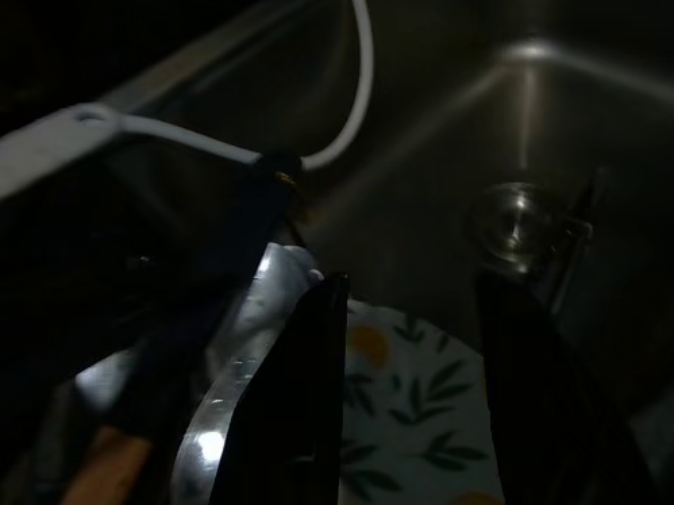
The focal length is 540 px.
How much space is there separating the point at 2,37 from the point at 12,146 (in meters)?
0.234

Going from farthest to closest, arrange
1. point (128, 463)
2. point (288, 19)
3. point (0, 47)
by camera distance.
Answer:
1. point (288, 19)
2. point (0, 47)
3. point (128, 463)

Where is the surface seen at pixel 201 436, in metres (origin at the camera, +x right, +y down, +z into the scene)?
(-0.040, 0.055, 0.165)

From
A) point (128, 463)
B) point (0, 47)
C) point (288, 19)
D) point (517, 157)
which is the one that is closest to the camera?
point (128, 463)

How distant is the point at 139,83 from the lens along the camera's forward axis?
379mm

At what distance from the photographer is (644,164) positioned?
50.8 centimetres

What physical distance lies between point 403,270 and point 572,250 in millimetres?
156

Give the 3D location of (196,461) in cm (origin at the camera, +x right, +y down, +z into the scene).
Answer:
(-4.1, 6.1, 16.2)

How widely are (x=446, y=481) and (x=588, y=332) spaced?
31.6 centimetres

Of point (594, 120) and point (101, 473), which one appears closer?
point (101, 473)

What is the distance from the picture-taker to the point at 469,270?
480 mm

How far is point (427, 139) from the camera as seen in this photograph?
570 mm

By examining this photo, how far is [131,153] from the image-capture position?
0.358 m

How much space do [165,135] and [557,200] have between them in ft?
1.193

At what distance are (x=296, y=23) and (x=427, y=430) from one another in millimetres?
364

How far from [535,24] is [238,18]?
0.351 meters

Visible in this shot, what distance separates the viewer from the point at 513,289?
0.099 m

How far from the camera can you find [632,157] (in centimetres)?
51.6

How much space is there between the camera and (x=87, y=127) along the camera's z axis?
7.31 inches

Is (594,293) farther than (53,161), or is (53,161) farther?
(594,293)

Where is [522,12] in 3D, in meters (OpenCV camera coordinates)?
(0.205, -0.266, 0.570)

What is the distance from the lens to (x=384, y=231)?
0.517 meters
